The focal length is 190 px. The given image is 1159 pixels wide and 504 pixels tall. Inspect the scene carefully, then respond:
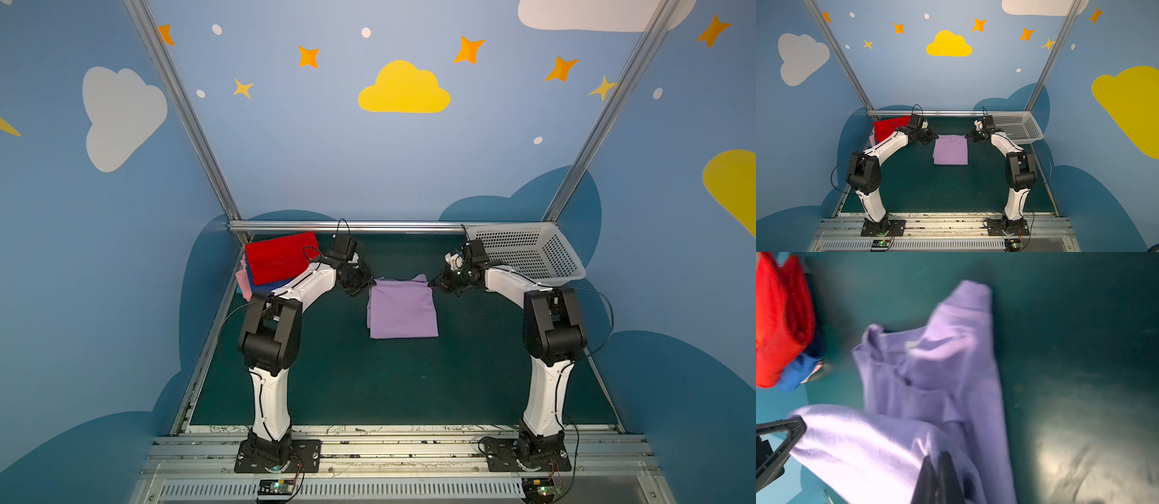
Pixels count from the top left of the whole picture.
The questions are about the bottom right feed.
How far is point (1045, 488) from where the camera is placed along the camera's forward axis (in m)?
0.138

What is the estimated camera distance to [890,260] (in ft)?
0.573

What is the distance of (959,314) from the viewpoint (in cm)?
13.1

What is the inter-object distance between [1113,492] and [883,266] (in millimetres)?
235

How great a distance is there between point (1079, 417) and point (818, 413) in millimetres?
208

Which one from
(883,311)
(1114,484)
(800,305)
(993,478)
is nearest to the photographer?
(1114,484)

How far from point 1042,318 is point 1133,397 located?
2.02 inches

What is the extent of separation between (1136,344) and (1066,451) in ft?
0.205

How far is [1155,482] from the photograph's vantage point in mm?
104

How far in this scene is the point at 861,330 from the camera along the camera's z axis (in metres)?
0.242

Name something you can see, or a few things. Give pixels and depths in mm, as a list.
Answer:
- blue t-shirt [794,371]: 357 mm
- folded red t-shirt [774,321]: 310 mm

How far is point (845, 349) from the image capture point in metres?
0.292

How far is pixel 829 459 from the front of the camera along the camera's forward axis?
0.183 meters

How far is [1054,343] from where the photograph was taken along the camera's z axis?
112 millimetres

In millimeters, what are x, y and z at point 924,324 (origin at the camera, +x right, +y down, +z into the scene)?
(-31, -46, 168)

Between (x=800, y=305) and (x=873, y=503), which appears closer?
(x=873, y=503)

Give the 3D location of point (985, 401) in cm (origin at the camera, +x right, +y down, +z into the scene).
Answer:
(1.8, 1.4, 13.9)

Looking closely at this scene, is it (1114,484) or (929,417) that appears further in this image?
(929,417)
